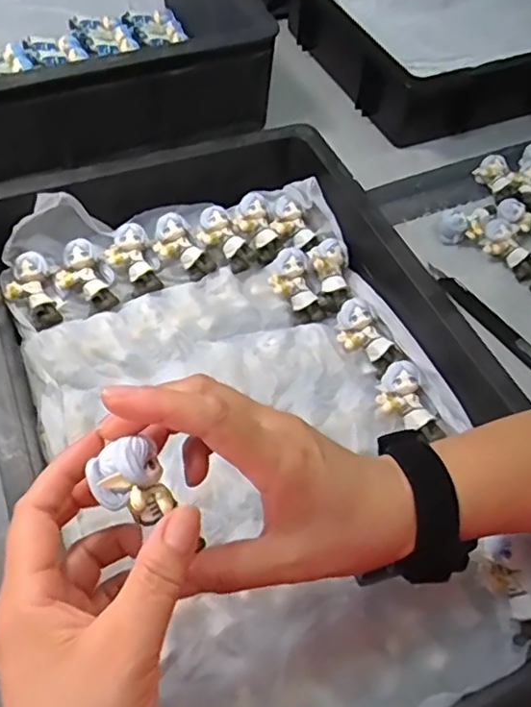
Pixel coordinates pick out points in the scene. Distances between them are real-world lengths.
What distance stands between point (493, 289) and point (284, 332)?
20.6cm

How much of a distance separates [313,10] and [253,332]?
1.450 feet

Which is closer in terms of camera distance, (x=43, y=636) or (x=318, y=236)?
(x=43, y=636)

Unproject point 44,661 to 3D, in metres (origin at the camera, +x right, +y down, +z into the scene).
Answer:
(-0.074, 0.102, 0.208)

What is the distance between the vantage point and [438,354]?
44.2cm

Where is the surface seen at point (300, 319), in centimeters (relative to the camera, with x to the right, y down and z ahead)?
(2.9, -3.0, 49.8)

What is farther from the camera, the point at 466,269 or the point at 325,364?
the point at 466,269

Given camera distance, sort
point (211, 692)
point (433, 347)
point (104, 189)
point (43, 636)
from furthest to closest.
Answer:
point (104, 189), point (433, 347), point (211, 692), point (43, 636)

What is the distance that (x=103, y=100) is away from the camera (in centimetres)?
54.6

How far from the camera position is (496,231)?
559mm

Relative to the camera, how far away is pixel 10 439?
0.34 meters

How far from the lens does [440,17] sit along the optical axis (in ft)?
2.42

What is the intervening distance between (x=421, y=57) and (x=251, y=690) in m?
0.68

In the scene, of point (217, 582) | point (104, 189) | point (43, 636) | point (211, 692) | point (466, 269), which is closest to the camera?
point (43, 636)

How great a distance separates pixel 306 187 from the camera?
51.9 centimetres

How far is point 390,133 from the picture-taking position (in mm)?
647

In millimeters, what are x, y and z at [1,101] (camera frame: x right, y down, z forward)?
(-225, -216, 495)

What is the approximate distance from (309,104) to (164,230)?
11.88 inches

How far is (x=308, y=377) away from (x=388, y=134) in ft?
1.12

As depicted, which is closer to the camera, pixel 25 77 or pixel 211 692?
pixel 211 692

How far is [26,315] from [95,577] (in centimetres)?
25.0

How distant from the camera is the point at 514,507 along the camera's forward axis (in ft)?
0.99

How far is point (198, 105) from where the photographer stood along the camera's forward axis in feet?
1.98
